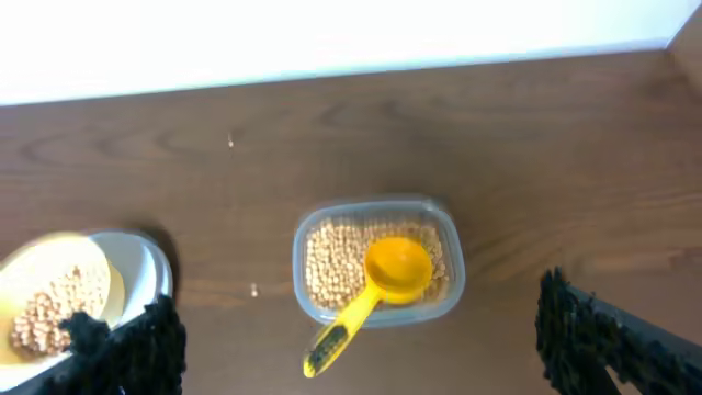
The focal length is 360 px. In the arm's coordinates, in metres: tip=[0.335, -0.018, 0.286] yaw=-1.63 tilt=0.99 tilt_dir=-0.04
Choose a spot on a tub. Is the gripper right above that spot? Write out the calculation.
Tub: pixel (298, 263)
Where the gripper would land: (357, 392)
Offset right in the image ≈ -0.055 m
Offset up in the image ≈ 0.105 m
Image right, in the arm's axes = (cos(yaw), sin(yaw)) = (cos(-1.63), sin(-1.63)) = (-0.059, -0.998)
Image up, in the arm's axes = (-sin(yaw), cos(yaw)) = (0.998, -0.059)
Move = offset right · image right + offset up · image up = -0.055 · (-0.059, -0.998) + 0.105 · (0.998, -0.059) = (0.108, 0.049) m
Target = tip + move = (0.335, -0.018) + (0.108, 0.049) = (0.443, 0.031) m
Length of the move = √(0.108² + 0.049²) = 0.119 m
Lined up (within 0.02 m)? 0.119 ≥ 0.02, so no
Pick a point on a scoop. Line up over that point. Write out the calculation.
Scoop: pixel (383, 273)
Where the gripper would land: (357, 392)
Offset right in the image ≈ 0.026 m
Offset up in the image ≈ 0.098 m
Image right, in the arm's axes = (cos(yaw), sin(yaw)) = (cos(-1.63), sin(-1.63)) = (-0.059, -0.998)
Image up, in the arm's axes = (-sin(yaw), cos(yaw)) = (0.998, -0.059)
Move = offset right · image right + offset up · image up = 0.026 · (-0.059, -0.998) + 0.098 · (0.998, -0.059) = (0.096, -0.032) m
Target = tip + move = (0.335, -0.018) + (0.096, -0.032) = (0.431, -0.050) m
Length of the move = √(0.096² + (-0.032)²) = 0.101 m
Already lined up (within 0.02 m)? 0.101 ≥ 0.02, so no
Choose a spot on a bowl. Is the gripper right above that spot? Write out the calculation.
Bowl: pixel (32, 258)
Where the gripper would land: (357, 392)
Offset right in the image ≈ -0.319 m
Offset up in the image ≈ 0.108 m
Image right, in the arm's axes = (cos(yaw), sin(yaw)) = (cos(-1.63), sin(-1.63)) = (-0.059, -0.998)
Image up, in the arm's axes = (-sin(yaw), cos(yaw)) = (0.998, -0.059)
Move = offset right · image right + offset up · image up = -0.319 · (-0.059, -0.998) + 0.108 · (0.998, -0.059) = (0.127, 0.312) m
Target = tip + move = (0.335, -0.018) + (0.127, 0.312) = (0.462, 0.294) m
Length of the move = √(0.127² + 0.312²) = 0.337 m
Lined up (within 0.02 m)? 0.337 ≥ 0.02, so no
